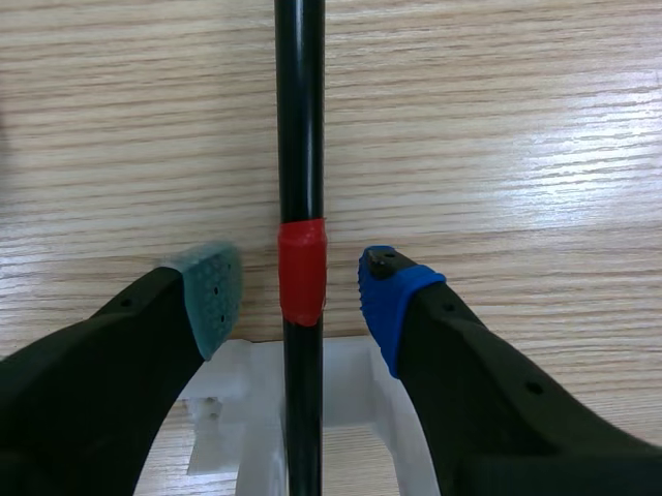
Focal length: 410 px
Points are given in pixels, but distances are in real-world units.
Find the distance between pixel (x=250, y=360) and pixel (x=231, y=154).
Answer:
7.3 cm
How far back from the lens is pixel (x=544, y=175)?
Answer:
13.7 cm
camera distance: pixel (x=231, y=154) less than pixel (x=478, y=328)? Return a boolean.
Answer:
False
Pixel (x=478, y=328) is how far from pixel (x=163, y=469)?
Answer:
18.1 cm
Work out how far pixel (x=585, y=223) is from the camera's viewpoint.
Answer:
14.5 cm
